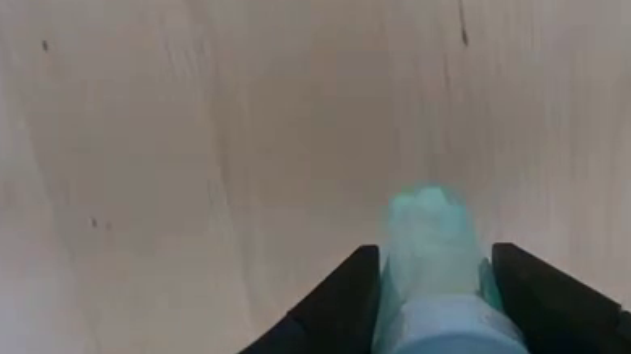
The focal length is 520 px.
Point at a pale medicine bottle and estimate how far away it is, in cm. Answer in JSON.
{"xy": [436, 319], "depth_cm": 7.4}
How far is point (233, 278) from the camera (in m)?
0.150
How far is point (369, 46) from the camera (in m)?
0.132
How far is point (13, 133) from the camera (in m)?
0.137
